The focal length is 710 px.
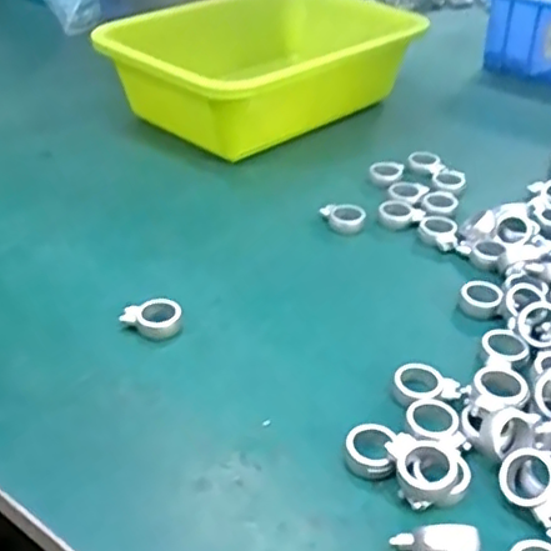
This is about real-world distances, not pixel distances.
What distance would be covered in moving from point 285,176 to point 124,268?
17.9 centimetres

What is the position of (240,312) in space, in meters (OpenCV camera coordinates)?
(-0.021, 0.023, 0.434)

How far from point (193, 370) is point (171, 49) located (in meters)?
0.410

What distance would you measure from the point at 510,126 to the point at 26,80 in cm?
47.2

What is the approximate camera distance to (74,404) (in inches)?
14.20

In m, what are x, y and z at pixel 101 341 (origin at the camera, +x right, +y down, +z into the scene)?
(-0.099, 0.038, 0.403)

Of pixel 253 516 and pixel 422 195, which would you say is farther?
pixel 422 195

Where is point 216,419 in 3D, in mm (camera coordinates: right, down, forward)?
(-29, 72, 352)

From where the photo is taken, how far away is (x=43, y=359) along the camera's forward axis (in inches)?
15.34

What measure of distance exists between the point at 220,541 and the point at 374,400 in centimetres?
11.4

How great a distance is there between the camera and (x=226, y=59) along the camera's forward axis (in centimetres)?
74.6

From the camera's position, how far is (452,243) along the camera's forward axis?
479mm

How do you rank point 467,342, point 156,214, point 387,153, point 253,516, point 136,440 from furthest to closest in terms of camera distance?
1. point 387,153
2. point 156,214
3. point 467,342
4. point 136,440
5. point 253,516

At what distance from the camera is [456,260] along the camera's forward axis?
474mm

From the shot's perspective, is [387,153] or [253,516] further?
[387,153]

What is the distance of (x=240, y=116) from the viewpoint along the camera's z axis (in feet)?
1.827

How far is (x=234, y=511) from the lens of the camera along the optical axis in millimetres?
309

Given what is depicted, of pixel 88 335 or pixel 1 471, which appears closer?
pixel 1 471

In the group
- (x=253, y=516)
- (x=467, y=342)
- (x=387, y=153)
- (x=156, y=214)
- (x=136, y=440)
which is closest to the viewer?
(x=253, y=516)

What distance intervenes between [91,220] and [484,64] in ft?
1.621

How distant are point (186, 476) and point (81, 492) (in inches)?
1.84

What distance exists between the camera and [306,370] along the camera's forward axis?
393 mm

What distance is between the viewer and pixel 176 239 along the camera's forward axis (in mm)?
490
